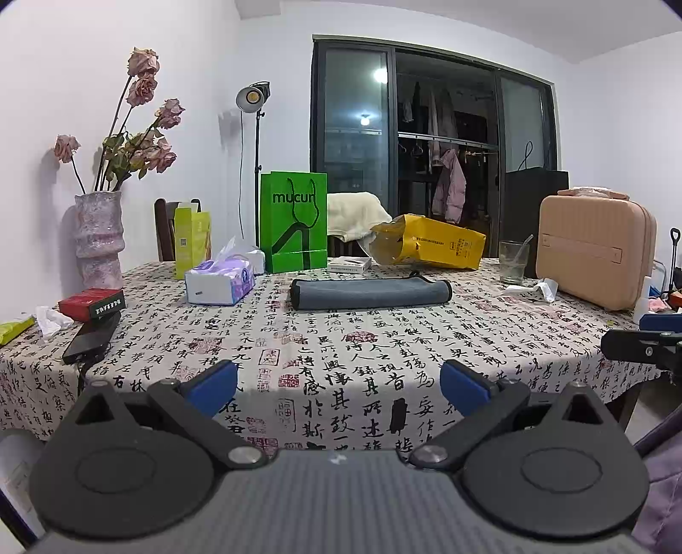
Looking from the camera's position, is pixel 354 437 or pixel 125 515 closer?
pixel 125 515

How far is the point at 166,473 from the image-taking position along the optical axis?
47 mm

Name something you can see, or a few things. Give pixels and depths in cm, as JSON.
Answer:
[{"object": "tissue pack", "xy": [220, 286], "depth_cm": 54.6}, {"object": "grey towel", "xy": [370, 293], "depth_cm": 55.9}, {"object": "table", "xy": [341, 341], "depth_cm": 42.2}]

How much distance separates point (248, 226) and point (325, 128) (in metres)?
1.009

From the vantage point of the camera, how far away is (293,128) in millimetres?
2146

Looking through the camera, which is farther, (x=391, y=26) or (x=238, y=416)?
(x=391, y=26)

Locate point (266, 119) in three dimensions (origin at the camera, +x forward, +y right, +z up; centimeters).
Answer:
(208.9, -54.0, 121.2)

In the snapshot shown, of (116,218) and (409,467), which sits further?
(116,218)

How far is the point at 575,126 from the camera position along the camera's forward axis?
2.320m

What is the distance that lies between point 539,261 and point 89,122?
4.051 feet

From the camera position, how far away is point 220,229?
1840 mm

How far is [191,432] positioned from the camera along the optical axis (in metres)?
0.064

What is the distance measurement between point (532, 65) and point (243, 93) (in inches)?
107.21

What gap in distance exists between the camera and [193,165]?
4.723 feet

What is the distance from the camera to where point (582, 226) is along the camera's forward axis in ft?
1.797

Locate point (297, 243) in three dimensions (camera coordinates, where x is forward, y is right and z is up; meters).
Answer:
(0.864, -0.114, 0.110)

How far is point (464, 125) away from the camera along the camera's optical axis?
11.691 ft

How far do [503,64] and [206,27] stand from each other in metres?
2.517
